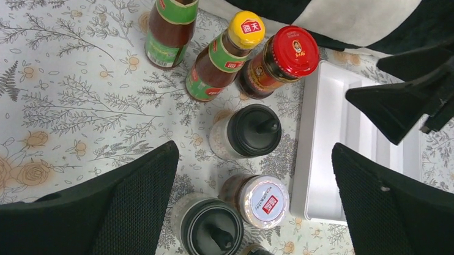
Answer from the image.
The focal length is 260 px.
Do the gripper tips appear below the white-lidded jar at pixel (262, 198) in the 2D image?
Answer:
no
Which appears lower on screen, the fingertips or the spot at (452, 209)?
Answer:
the spot at (452, 209)
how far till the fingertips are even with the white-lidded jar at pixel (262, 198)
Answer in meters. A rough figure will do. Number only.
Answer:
0.04
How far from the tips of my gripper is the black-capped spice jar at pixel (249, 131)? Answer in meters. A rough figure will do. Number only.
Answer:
0.15
